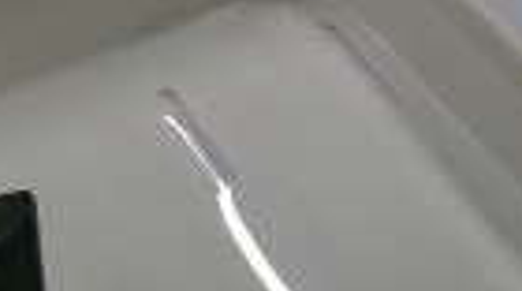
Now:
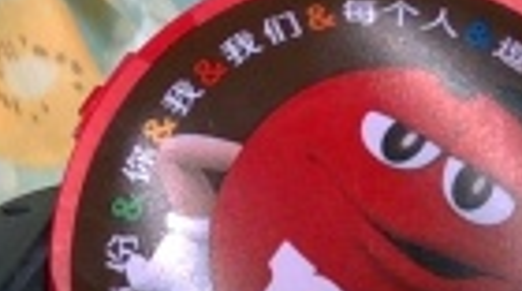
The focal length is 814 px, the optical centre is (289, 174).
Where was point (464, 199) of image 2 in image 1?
out of view
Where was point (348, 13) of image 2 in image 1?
out of view
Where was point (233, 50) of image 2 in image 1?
out of view
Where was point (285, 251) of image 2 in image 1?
out of view
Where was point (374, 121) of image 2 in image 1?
out of view
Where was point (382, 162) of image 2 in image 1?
out of view
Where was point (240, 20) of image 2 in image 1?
out of view
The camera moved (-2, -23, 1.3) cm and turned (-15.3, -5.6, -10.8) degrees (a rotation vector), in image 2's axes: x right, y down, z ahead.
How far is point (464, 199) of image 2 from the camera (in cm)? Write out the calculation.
Match in image 1: out of view, so can't triangulate
Depth by eye ≈ 7.9 cm
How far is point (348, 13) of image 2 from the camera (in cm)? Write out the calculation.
Match in image 1: out of view, so can't triangulate
Depth by eye ≈ 8.1 cm
